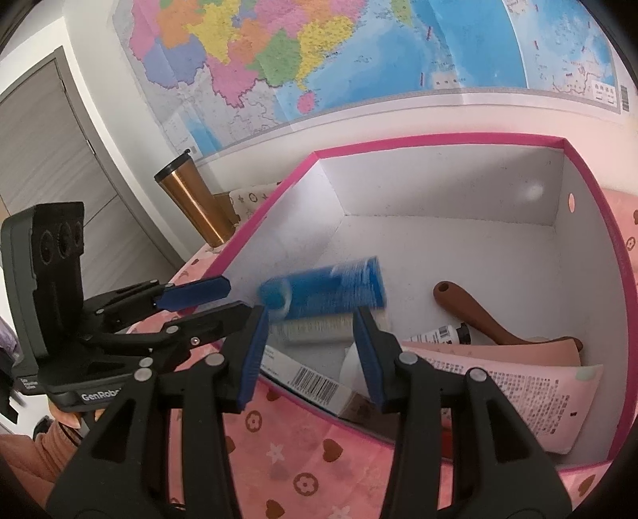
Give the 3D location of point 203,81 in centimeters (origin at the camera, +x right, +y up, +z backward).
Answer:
(-19.6, 31.4, -34.4)

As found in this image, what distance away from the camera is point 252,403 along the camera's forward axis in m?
0.198

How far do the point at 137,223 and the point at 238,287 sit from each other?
129.1cm

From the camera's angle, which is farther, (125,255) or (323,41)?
(125,255)

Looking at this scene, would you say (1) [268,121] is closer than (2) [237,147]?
Yes

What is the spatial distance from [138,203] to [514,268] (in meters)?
1.508

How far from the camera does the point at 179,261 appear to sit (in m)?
1.362

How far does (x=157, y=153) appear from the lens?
27.23 inches

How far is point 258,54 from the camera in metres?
0.258

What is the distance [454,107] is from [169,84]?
559 millimetres

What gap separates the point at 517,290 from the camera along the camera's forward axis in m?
0.157

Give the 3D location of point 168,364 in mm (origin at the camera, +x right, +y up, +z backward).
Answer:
(-67, -53, -93)

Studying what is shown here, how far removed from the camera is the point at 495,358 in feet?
0.353

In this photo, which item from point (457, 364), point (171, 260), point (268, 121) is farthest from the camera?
point (171, 260)

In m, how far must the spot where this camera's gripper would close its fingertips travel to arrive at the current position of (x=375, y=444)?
0.115

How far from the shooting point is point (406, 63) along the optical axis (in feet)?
0.600

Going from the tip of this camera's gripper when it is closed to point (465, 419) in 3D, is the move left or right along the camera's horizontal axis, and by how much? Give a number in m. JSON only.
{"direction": "right", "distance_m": 0.046}

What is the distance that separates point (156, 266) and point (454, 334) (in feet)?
4.892

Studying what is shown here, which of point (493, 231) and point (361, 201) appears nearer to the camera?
point (493, 231)

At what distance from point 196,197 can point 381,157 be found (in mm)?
337

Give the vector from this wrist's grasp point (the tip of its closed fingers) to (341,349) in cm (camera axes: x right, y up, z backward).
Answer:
(2.6, -5.0, -7.2)

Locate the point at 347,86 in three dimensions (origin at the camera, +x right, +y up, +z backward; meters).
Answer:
(0.045, 0.195, -0.242)

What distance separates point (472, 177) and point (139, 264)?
4.912ft

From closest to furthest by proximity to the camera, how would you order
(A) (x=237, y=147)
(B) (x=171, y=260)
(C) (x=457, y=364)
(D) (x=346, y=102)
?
(C) (x=457, y=364), (D) (x=346, y=102), (A) (x=237, y=147), (B) (x=171, y=260)

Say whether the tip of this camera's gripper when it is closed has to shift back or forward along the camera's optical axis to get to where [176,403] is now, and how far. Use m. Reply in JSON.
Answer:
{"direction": "back", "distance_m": 0.067}

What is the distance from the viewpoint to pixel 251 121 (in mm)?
368

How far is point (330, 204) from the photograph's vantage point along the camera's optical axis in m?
0.320
